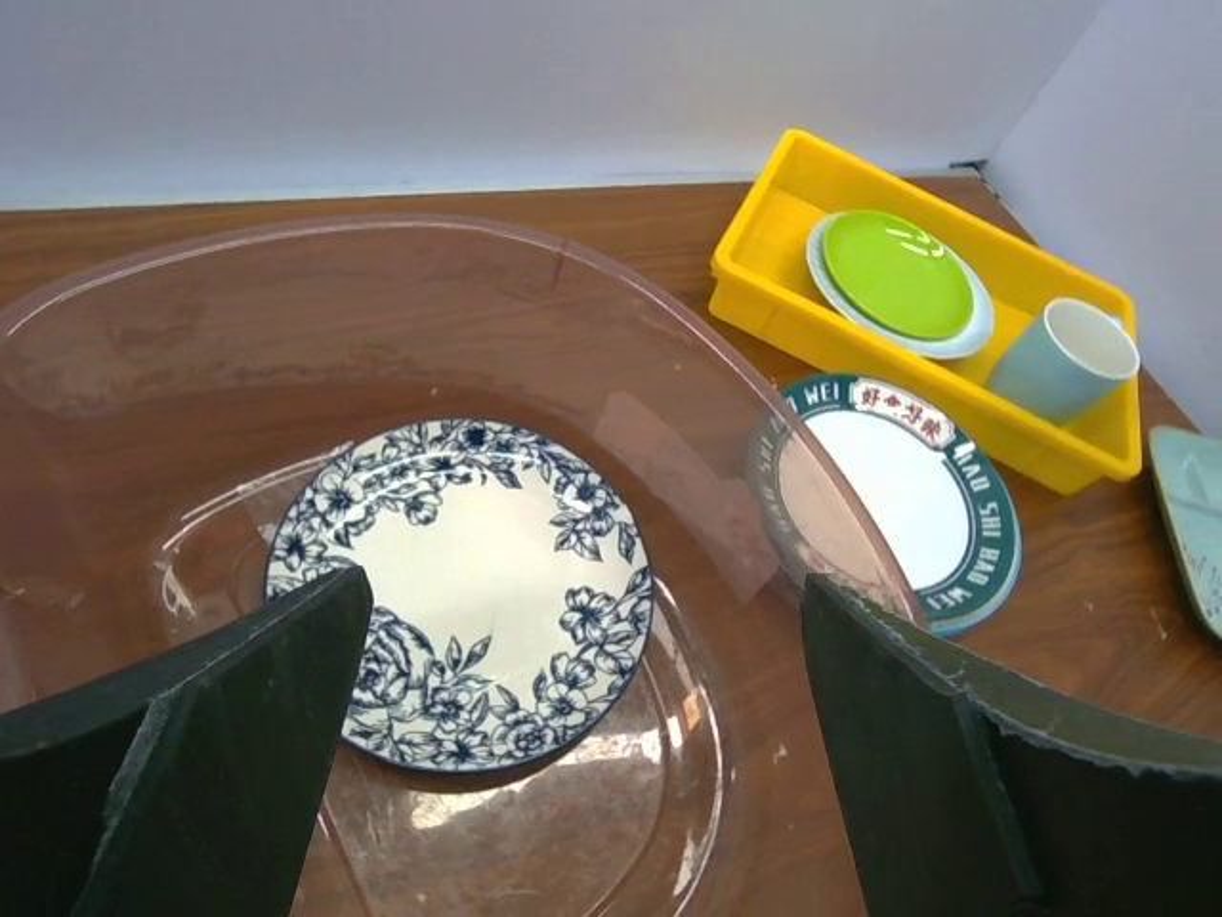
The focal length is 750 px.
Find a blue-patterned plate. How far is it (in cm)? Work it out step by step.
Location: (499, 549)
Opposite edges: (384, 434), (555, 750)
Apparent size = sqrt((555 - 384)^2 + (750 - 434)^2) = 359 px
True size: about 21.2 cm
Distance from the camera = focal length * true size / apparent size = 750 * 21.2 / 359 = 44.3 cm
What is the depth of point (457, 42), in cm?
56.1
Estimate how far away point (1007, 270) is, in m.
0.724
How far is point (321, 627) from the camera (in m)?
0.123
